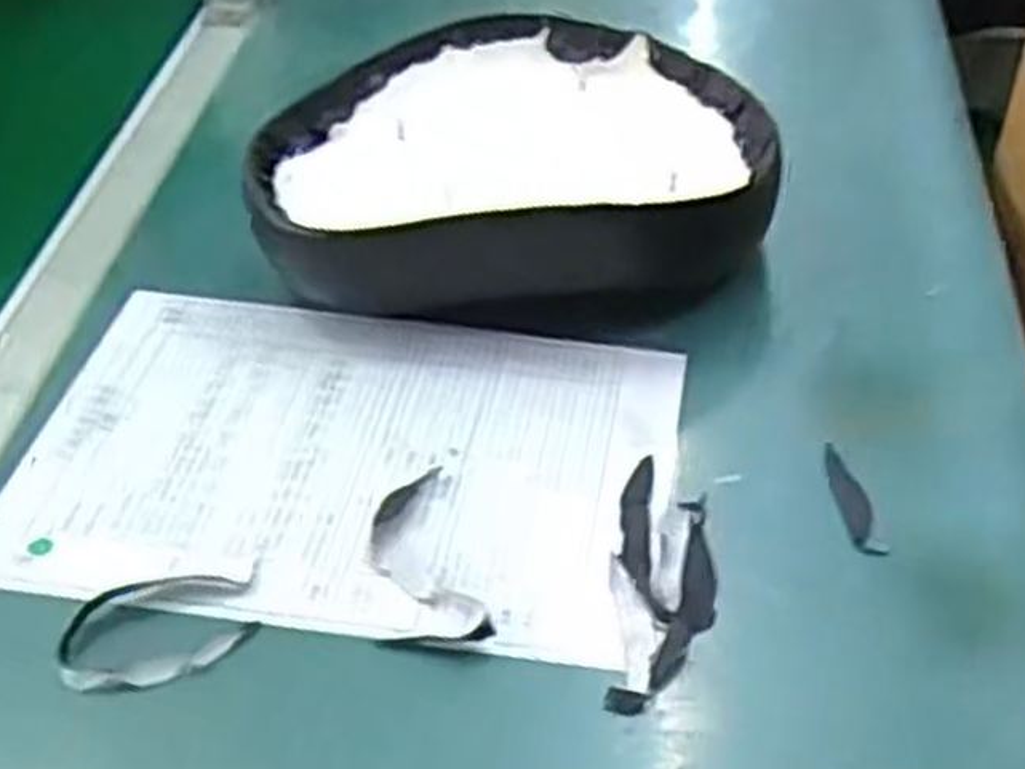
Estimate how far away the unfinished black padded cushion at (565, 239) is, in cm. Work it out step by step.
Edge pixels: (244, 180), (783, 149)
Physical size ≈ 30.4 cm
Size in the image = √((783 − 244)² + (180 − 149)²) = 540 px
Focal length ≈ 1290 px
Distance = focal length × physical size ÷ size in the image = 1290 × 30.4 ÷ 540 = 72.6 cm
